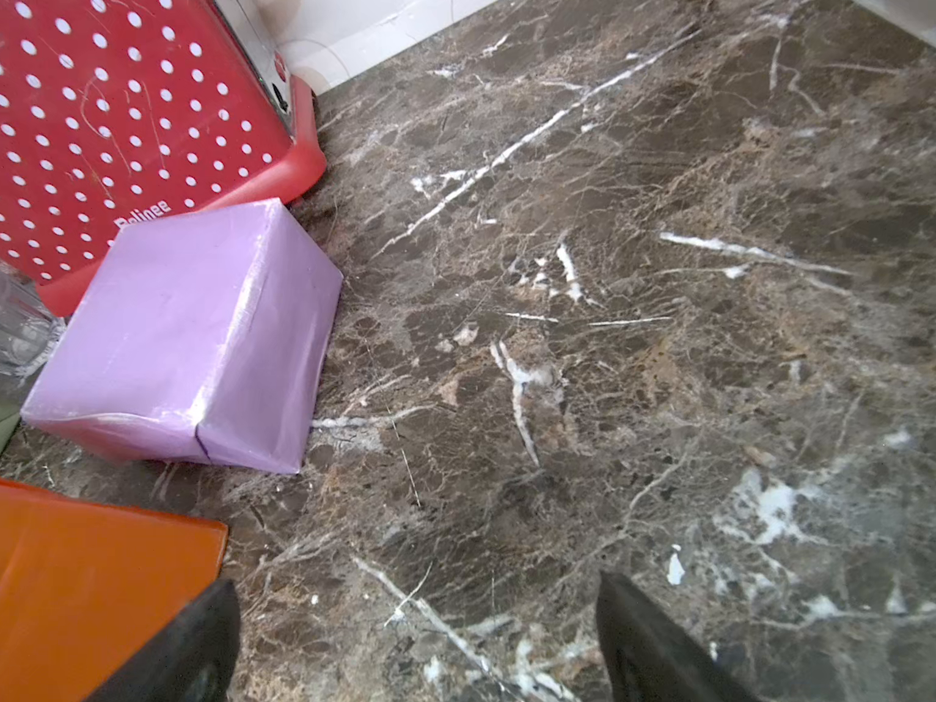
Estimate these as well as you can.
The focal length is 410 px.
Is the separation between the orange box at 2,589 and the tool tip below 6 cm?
no
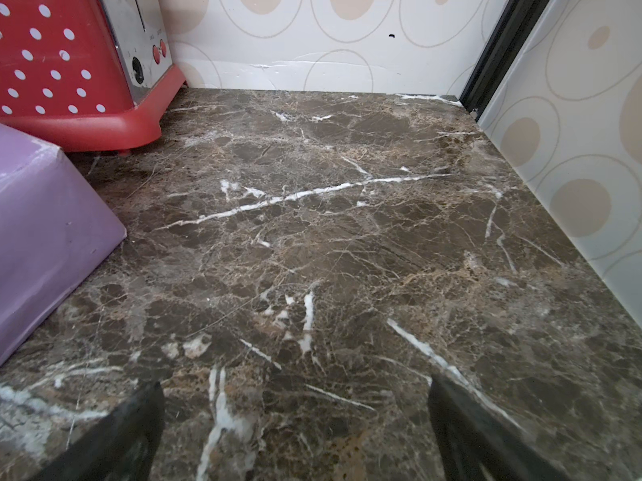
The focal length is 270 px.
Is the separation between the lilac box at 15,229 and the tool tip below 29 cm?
yes
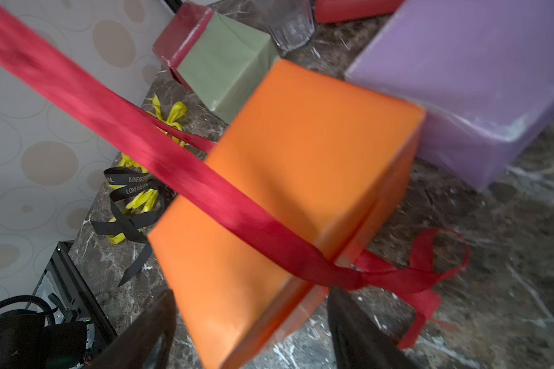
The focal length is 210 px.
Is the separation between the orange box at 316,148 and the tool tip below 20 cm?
yes
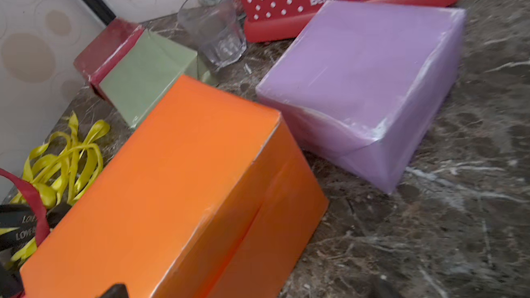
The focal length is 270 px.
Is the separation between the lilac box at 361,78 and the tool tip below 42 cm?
yes
